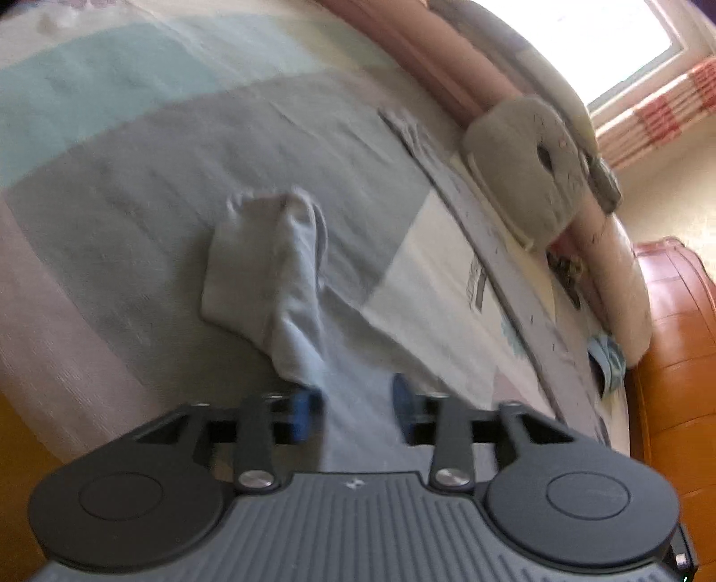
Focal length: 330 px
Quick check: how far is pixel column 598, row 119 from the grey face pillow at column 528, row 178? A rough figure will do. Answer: 83 inches
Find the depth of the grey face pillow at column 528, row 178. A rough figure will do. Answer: 22 inches
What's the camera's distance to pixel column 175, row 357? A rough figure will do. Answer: 6 inches
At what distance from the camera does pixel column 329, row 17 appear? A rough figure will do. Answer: 23 inches
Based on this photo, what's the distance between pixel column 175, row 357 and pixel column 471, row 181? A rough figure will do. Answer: 22 inches
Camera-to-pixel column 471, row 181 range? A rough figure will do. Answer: 22 inches
